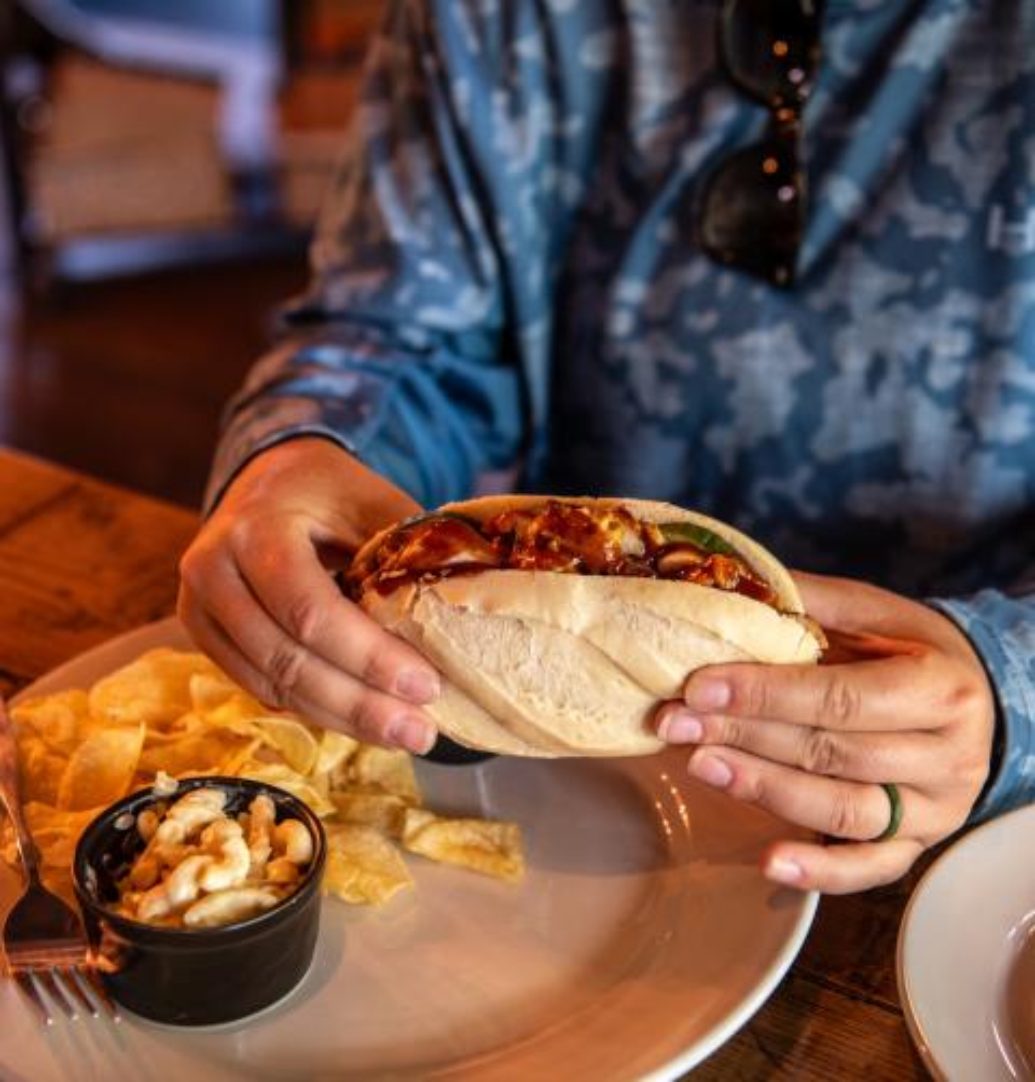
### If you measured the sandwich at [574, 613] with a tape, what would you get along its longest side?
About 0.148 m

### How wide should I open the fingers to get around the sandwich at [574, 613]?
About 0.081 m

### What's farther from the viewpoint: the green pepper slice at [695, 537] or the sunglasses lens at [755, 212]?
The sunglasses lens

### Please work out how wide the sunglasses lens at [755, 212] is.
About 0.055 m

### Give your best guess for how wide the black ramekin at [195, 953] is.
About 0.077 m

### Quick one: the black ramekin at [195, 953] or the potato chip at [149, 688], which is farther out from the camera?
The potato chip

